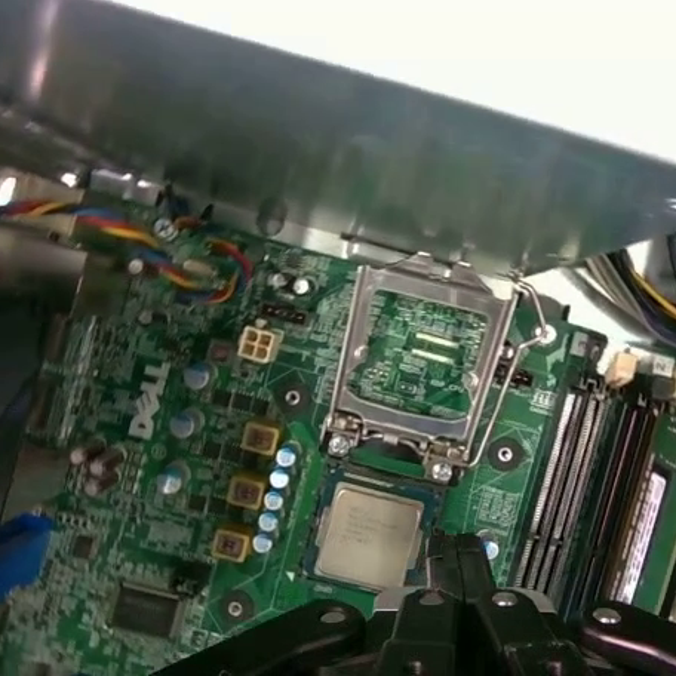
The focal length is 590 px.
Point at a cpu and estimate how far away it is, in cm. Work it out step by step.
Pixel: (371, 535)
Opposite edges: (322, 526), (417, 550)
Span in the image = √((417 − 322)² + (550 − 526)²) = 98 px
Actual span ≈ 3.3 cm
Distance from the camera = focal length × actual span / span in the image = 590 × 3.3 / 98 = 19.9 cm
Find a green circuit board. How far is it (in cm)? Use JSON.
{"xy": [184, 454], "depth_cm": 20.0}
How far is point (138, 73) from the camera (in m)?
0.082
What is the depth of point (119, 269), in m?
0.192
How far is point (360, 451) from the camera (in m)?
0.201
